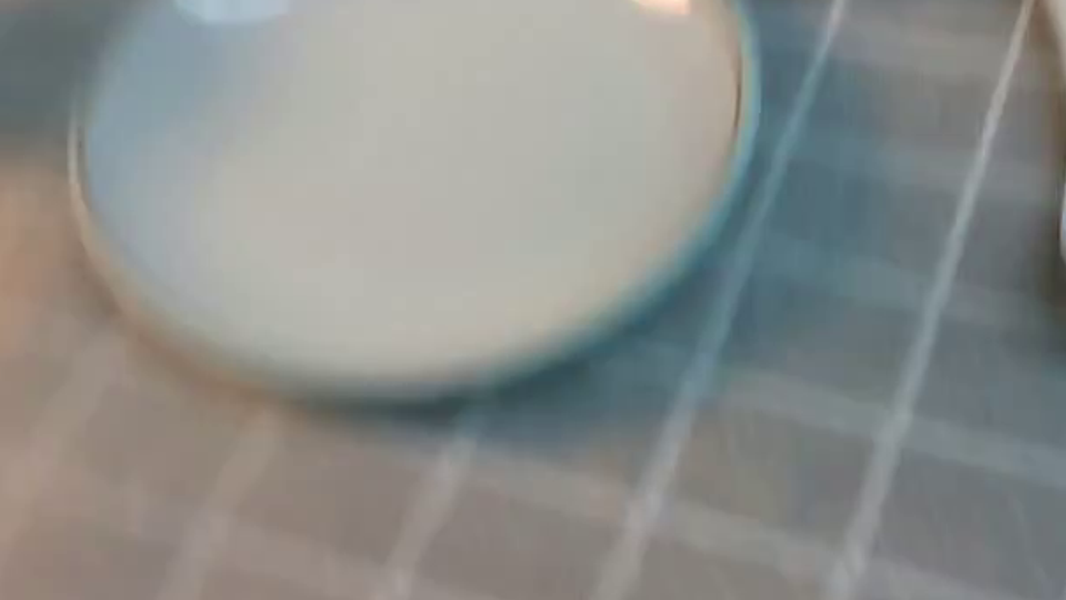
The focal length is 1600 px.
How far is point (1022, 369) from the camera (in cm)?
37.8
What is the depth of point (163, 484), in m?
0.39
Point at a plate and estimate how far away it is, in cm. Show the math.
Location: (412, 149)
Opposite edges: (76, 180), (756, 83)
Size in the image = √((756 - 76)² + (180 - 83)²) = 687 px
Actual size ≈ 18.0 cm
Distance from the camera = focal length × actual size / size in the image = 1600 × 18.0 / 687 = 41.9 cm
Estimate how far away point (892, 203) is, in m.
0.41
